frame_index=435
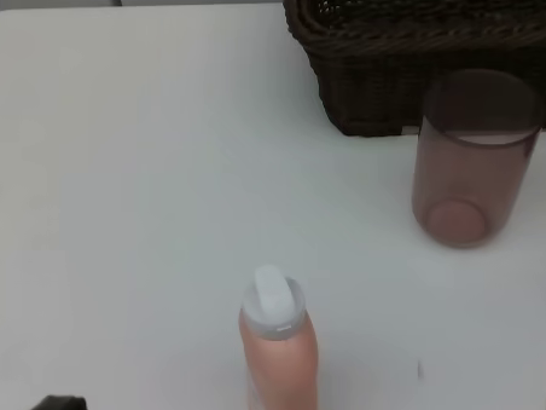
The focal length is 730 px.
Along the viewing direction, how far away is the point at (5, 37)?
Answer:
Depth: 0.641 m.
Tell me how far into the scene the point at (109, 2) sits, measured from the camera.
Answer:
0.695 m from the camera.
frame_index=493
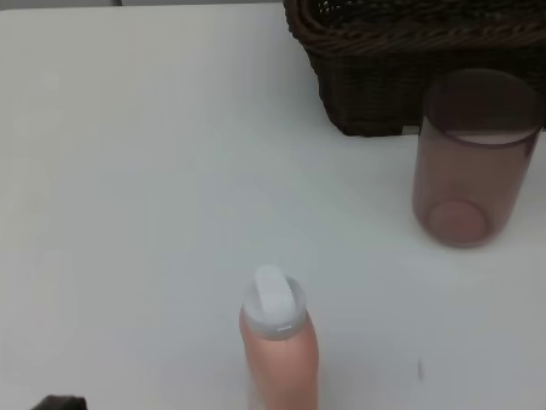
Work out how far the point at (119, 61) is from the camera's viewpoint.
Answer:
Roughly 0.614 m.
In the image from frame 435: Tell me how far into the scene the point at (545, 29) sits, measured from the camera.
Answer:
Looks like 0.455 m.
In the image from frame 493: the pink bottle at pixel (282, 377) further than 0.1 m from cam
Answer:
yes
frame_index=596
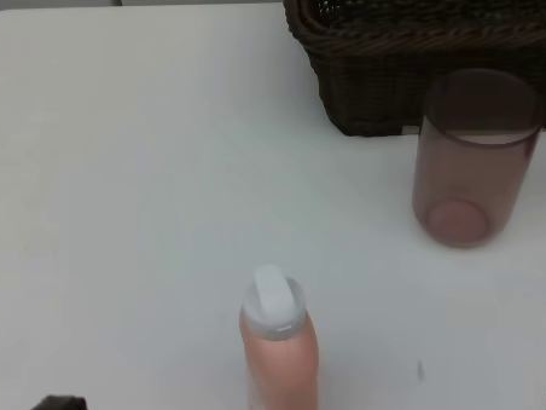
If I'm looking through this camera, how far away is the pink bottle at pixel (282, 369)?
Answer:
0.316 m or so.
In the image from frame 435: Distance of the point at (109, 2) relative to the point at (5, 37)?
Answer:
I'd say 0.103 m.
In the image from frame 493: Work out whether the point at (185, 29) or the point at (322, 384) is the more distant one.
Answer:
The more distant is the point at (185, 29).
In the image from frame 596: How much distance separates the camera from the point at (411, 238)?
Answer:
0.475 m.
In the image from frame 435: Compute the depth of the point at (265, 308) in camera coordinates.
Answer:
The camera is 0.309 m from the point at (265, 308).
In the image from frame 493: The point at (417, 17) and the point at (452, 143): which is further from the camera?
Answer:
The point at (417, 17) is deeper.
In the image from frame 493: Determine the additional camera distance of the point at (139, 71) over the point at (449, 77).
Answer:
0.171 m farther.
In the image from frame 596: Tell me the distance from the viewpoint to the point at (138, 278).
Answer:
0.462 m from the camera.
